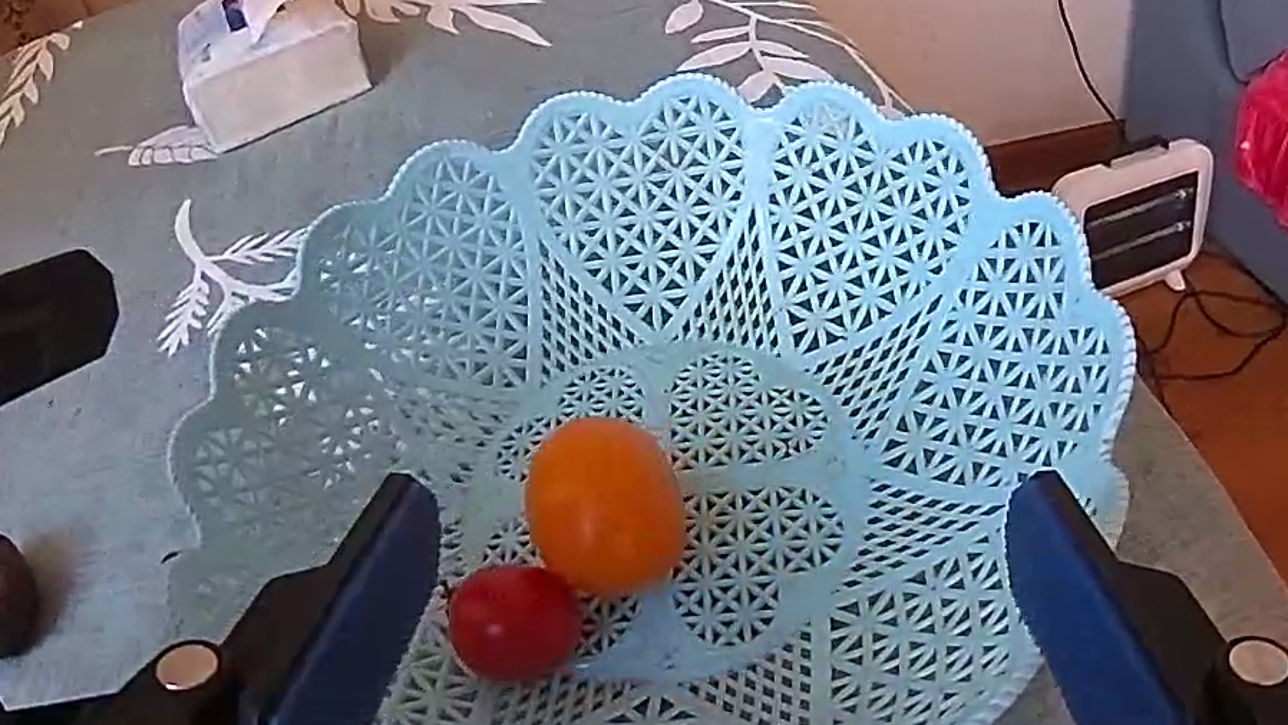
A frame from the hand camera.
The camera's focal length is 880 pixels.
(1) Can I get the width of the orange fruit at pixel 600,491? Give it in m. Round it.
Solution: Just about 0.03 m.
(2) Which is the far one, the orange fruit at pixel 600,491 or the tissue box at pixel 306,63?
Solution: That's the tissue box.
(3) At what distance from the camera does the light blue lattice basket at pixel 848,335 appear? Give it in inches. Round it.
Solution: Around 9 in.
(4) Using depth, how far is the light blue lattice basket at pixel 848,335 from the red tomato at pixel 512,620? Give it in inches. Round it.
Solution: Best guess: 5 in.
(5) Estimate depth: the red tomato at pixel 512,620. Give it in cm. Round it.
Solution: About 17 cm.
